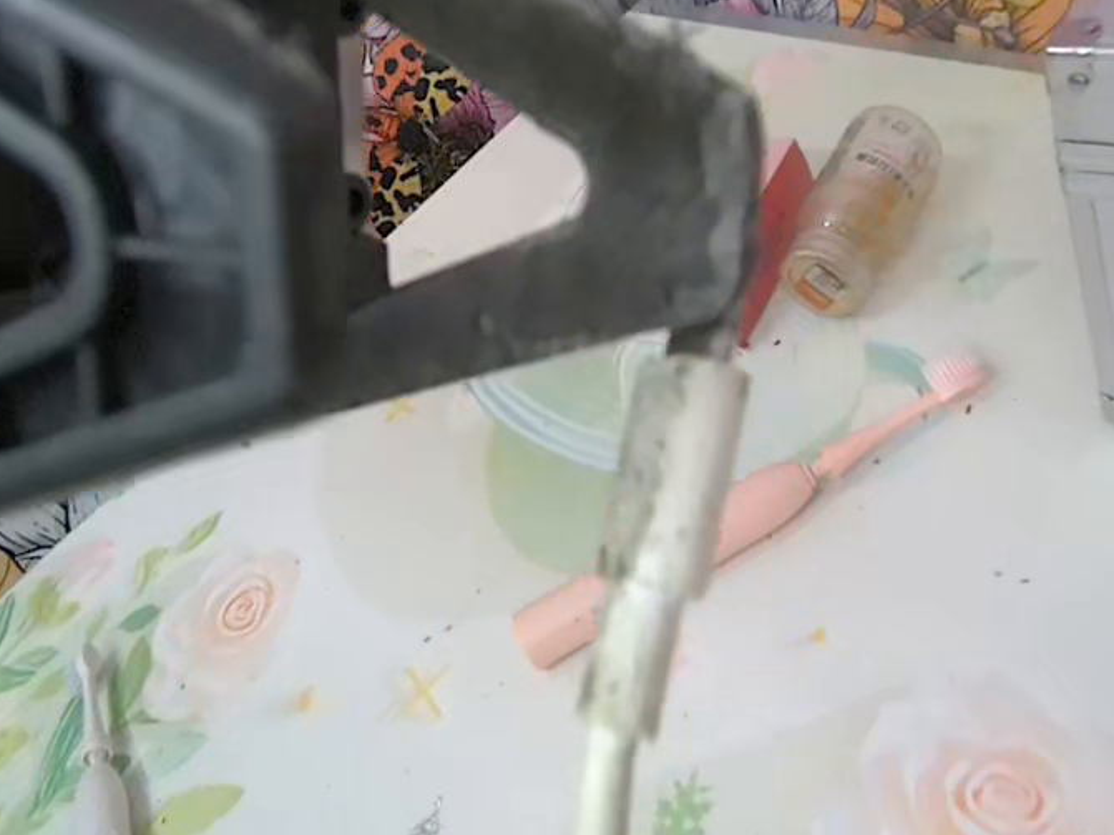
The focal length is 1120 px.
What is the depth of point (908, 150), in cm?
53.3
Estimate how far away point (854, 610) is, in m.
0.428
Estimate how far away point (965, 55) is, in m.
0.629
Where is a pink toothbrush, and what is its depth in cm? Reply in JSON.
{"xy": [563, 621], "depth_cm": 46.7}
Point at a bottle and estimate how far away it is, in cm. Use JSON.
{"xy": [862, 213], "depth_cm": 51.9}
